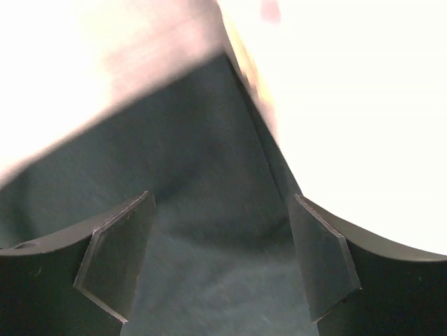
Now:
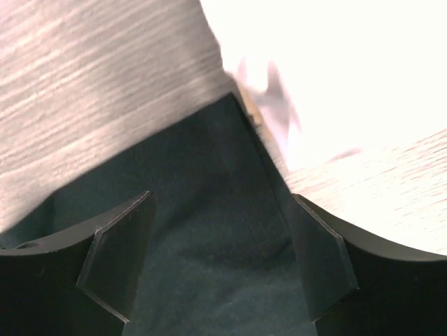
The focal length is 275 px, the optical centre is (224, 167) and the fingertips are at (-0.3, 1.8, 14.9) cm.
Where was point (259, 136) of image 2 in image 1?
[254, 103]
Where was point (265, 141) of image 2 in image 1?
[260, 107]
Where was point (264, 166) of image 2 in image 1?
[259, 135]
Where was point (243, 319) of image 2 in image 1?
[235, 301]
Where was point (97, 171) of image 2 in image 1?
[77, 142]
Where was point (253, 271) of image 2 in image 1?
[246, 251]
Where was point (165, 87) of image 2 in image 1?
[154, 40]
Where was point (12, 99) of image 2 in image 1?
out of view
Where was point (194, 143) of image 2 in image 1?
[181, 109]
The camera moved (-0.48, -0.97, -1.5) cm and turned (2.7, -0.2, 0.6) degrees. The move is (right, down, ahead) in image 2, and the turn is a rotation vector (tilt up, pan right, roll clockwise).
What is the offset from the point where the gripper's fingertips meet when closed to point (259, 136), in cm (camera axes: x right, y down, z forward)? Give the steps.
In image 1: (254, 103)
Lens distortion: small
With the camera's turn undone = (254, 103) rotated by (-2.7, 0.2, -0.6) degrees = (254, 116)
Parallax in y = 116 − 136 = -20 px
Pixels from centre = 116 − 167 = -51 px
Depth = (focal length × move down − pixels from centre × move ahead) ÷ parallax = (275 × (-0.97) − (-51) × (-1.5)) ÷ (-20) = (-266.75 − 76.5) ÷ (-20) = -343.25 ÷ (-20) = 17.2 cm
Right of the camera = (x − centre x) × depth ÷ focal length = (259 − 224) × 17.2 ÷ 275 = 2.2 cm
Down from the camera = (y − centre y) × depth ÷ focal length = (136 − 167) × 17.2 ÷ 275 = -1.9 cm
From the fingertips = (right, down, depth) − fingertips = (2.2, -1.9, 17.2) − (-0.3, 1.8, 14.9) = (2.5, -3.7, 2.3) cm
If I closed now, would that point be between the fingertips? no
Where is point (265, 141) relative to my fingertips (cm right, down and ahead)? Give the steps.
In image 1: (260, 107)
Lens distortion: small
With the camera's turn undone = (260, 107) rotated by (-2.7, 0.2, -0.6) degrees = (260, 120)
Parallax in y = 120 − 141 = -21 px
Pixels from centre = 120 − 167 = -47 px
Depth = (focal length × move down − pixels from centre × move ahead) ÷ parallax = (275 × (-0.97) − (-47) × (-1.5)) ÷ (-21) = (-266.75 − 70.5) ÷ (-21) = -337.25 ÷ (-21) = 16.1 cm
Right of the camera = (x − centre x) × depth ÷ focal length = (265 − 224) × 16.1 ÷ 275 = 2.4 cm
Down from the camera = (y − centre y) × depth ÷ focal length = (141 − 167) × 16.1 ÷ 275 = -1.5 cm
From the fingertips = (right, down, depth) − fingertips = (2.4, -1.5, 16.1) − (-0.3, 1.8, 14.9) = (2.7, -3.3, 1.2) cm
If I closed now, would that point be between the fingertips? no
